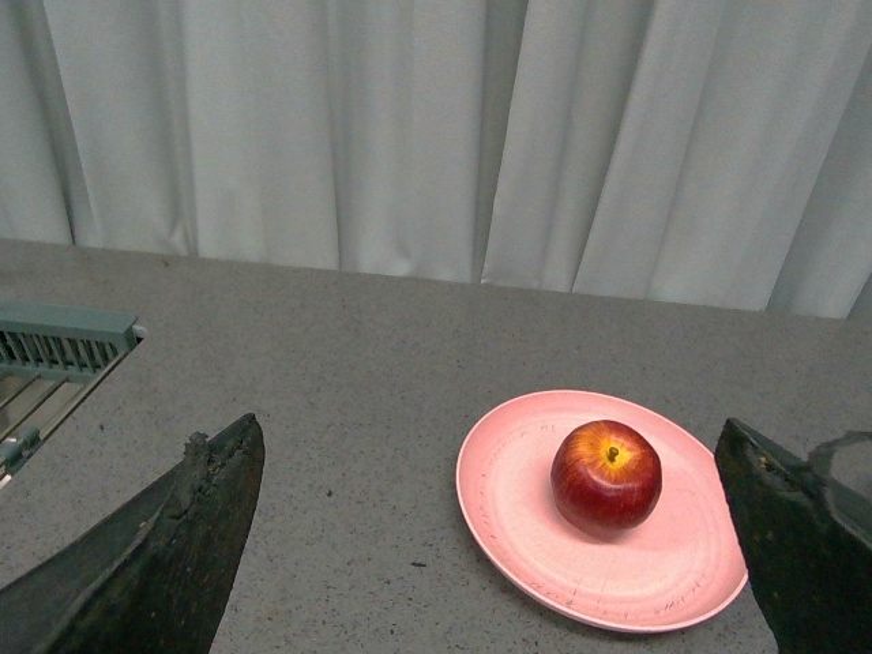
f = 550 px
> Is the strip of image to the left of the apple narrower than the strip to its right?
no
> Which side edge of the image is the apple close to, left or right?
right
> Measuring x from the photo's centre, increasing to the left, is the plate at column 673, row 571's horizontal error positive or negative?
negative
